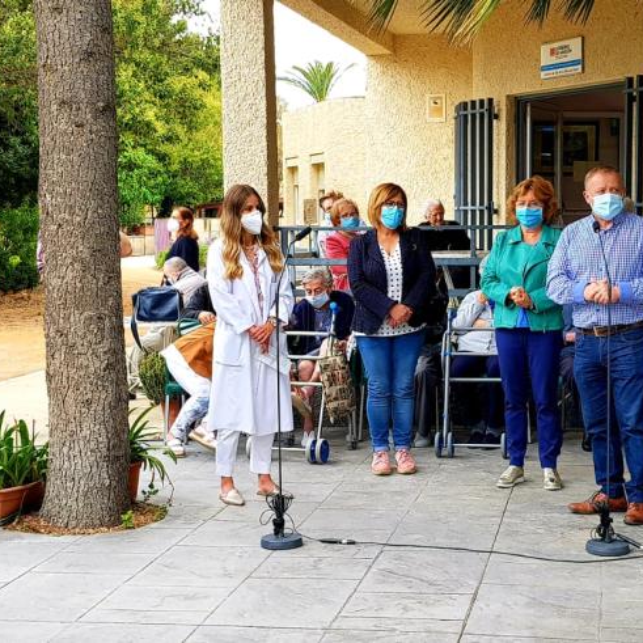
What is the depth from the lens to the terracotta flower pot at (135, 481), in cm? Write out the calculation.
Edges: (138, 461), (132, 501)
Real size parallel to the image plane ≈ 24.9 cm
Size in pixels = sqrt((138 - 132)^2 + (501 - 461)^2) = 40 px
Focal length ≈ 1170 px
Distance = focal length * real size / size in pixels = 1170 * 24.9 / 40 = 728.3 cm
